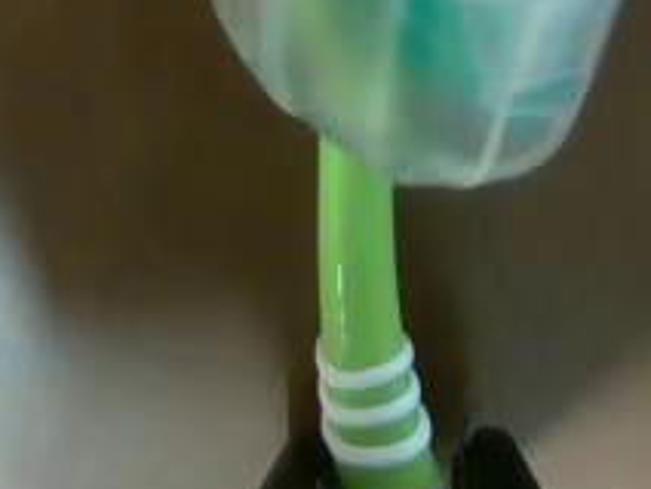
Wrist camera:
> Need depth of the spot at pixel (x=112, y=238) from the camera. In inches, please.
3.2 inches.
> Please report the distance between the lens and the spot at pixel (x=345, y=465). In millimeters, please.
85 millimeters.
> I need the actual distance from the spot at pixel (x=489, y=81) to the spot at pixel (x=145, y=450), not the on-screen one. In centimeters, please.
5.0 centimeters.
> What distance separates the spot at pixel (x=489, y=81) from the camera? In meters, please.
0.073 meters.
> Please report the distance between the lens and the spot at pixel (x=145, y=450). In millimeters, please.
98 millimeters.
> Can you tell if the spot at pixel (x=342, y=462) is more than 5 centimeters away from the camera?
Yes.
